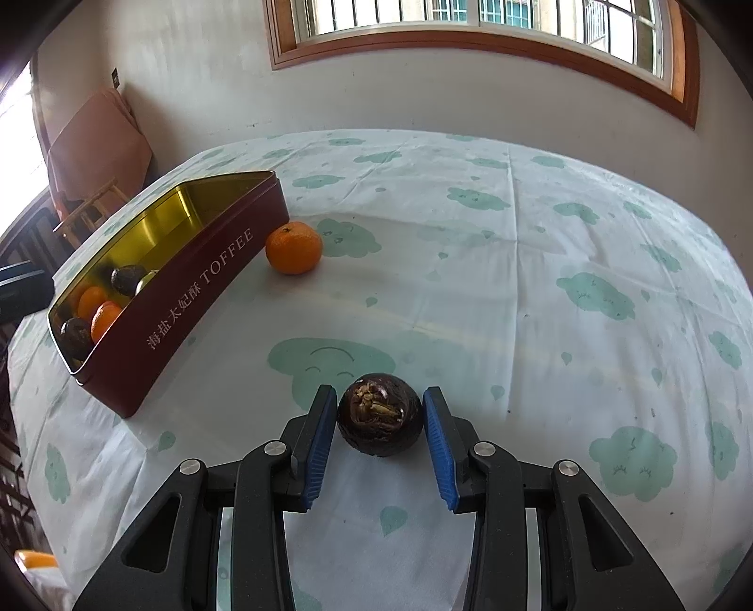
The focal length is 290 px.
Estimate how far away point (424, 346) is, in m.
0.15
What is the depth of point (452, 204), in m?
0.26
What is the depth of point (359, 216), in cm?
24.9
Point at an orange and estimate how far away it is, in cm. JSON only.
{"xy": [294, 246], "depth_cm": 18.3}
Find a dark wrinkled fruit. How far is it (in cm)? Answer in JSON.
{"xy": [380, 412], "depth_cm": 10.7}
